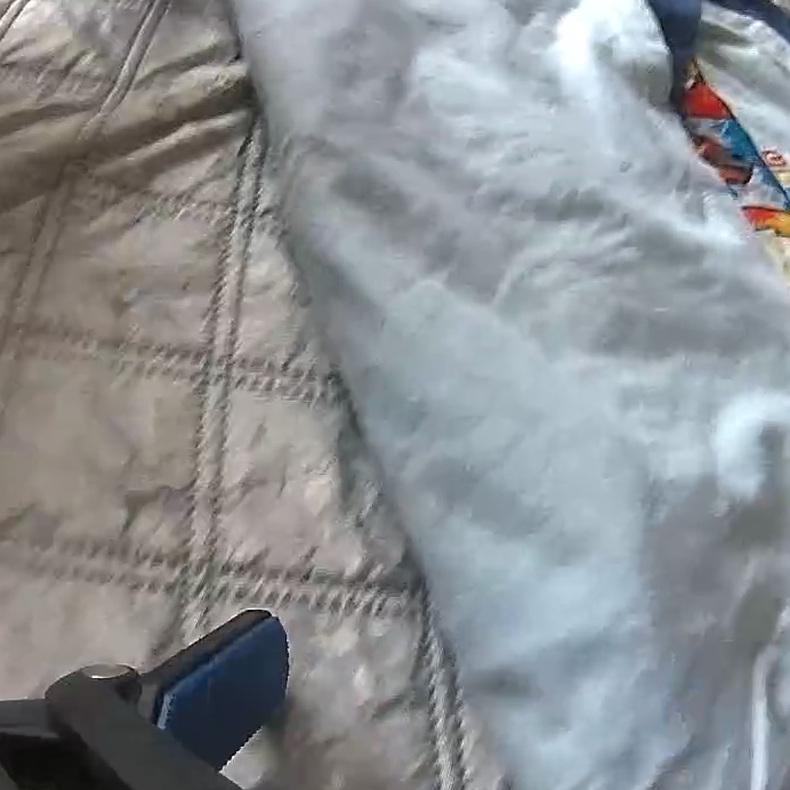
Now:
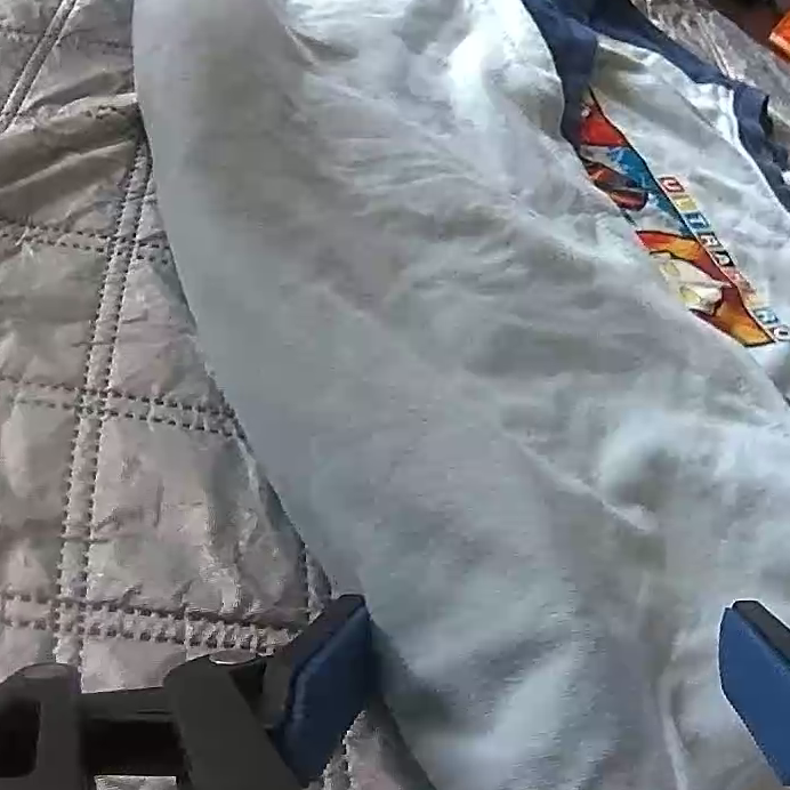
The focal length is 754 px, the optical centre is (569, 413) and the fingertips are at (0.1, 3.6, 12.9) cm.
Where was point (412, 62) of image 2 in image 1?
[520, 34]
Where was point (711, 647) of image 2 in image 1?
out of view
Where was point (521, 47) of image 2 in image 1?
[628, 18]
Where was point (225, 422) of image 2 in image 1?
[345, 395]
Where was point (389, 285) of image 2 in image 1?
[505, 269]
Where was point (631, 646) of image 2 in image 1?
[719, 638]
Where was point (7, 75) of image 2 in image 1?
[120, 44]
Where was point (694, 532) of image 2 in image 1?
out of view
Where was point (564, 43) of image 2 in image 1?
[670, 14]
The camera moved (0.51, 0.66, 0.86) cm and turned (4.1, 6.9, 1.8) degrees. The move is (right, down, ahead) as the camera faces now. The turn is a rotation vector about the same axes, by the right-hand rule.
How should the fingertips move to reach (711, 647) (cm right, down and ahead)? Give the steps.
Match in image 1: out of view, so can't triangulate
Estimated depth ≈ 15.1 cm
Right of the camera ≈ 3.0 cm
Down from the camera ≈ 4.9 cm
From the fingertips = (right, down, depth) - fingertips = (3.0, 4.9, 15.1) - (0.1, 3.6, 12.9) = (2.9, 1.3, 2.2) cm
Would closing now pinch that exact spot? no
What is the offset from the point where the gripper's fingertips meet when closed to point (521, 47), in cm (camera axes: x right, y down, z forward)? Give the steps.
Match in image 1: (628, 18)
Lens distortion: too large to triangulate
Estimated depth ≈ 27.8 cm
Right of the camera ≈ -2.0 cm
Down from the camera ≈ -14.7 cm
From the fingertips = (right, down, depth) - fingertips = (-2.0, -14.7, 27.8) - (0.1, 3.6, 12.9) = (-2.1, -18.3, 14.9) cm
Would closing now pinch that exact spot? no
